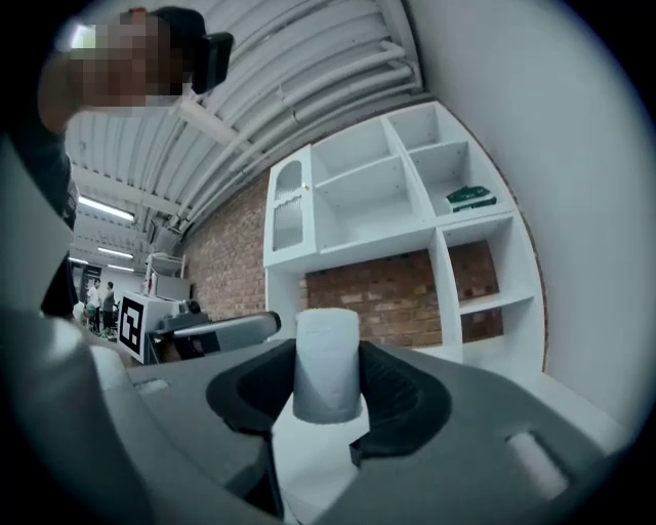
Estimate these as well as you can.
1. What depth would a depth sensor at the camera report for the brick wall near column 379, row 298, in millimeters?
768 millimetres
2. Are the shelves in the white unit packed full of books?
No, the shelves are mostly empty.
3. Guess how far the spot at pixel column 201, row 319 is from the lens. I need it in millimeters.
170 millimetres
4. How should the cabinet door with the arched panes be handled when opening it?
Swing it open gently by its edge or knob, without pressing on the panes.
5. need distance the spot at pixel column 421, row 135 to the brick wall near column 379, row 298
I need it in millimeters.
970 millimetres
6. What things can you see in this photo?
I can see a white cylinder between dark gripper fingers, a white shelving unit with a green item on it, a brick wall, ceiling pipes, lights and some people.
